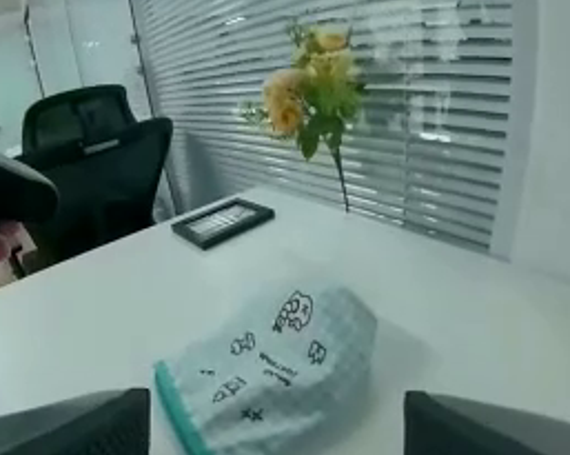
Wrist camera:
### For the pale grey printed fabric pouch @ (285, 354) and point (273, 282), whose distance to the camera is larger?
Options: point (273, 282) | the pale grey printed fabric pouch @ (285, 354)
point (273, 282)

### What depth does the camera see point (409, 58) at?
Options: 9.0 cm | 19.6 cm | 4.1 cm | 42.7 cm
42.7 cm

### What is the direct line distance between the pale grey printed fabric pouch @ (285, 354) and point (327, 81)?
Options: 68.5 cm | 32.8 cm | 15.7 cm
32.8 cm

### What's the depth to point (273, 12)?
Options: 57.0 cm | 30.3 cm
57.0 cm

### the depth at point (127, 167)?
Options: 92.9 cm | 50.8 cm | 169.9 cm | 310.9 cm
92.9 cm

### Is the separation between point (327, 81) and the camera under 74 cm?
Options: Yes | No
Yes

